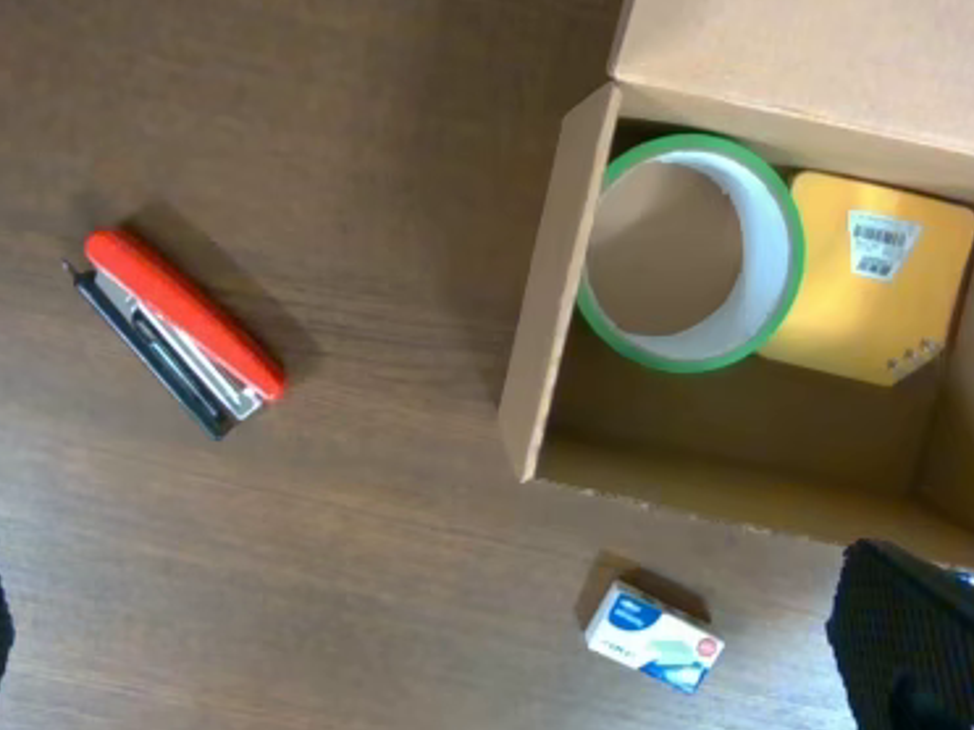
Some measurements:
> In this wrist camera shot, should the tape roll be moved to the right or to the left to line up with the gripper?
Left.
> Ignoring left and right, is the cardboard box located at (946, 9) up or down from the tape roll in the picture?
Up.
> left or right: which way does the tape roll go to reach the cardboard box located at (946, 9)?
Right.
